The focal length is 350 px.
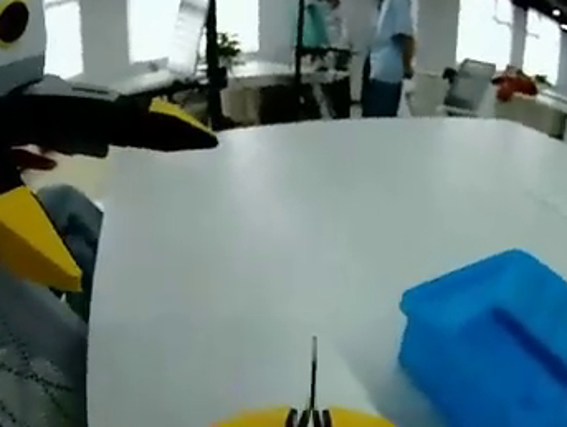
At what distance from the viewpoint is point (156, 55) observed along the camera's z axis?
380.6 cm

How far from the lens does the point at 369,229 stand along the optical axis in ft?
1.14

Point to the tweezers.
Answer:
[314,378]

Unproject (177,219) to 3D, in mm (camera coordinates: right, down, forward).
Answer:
(-117, 5, 375)

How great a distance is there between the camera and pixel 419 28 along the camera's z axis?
341.3cm

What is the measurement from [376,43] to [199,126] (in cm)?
206.5

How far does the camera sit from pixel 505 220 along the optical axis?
0.36 meters

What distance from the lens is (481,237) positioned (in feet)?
1.08

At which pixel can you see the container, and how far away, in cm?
(543, 374), 16.6 cm

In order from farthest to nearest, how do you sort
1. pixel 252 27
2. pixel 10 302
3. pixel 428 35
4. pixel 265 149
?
pixel 252 27, pixel 428 35, pixel 265 149, pixel 10 302

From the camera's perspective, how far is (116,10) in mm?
3389

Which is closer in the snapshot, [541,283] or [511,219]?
[541,283]

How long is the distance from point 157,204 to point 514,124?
107.0 centimetres

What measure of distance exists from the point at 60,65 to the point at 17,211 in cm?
468.0

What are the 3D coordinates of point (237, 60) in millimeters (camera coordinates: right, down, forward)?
(-426, -1373, 2910)

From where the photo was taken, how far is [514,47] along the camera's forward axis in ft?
14.82

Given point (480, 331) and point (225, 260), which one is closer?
point (480, 331)

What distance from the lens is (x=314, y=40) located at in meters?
1.70

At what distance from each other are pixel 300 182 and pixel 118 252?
9.57 inches
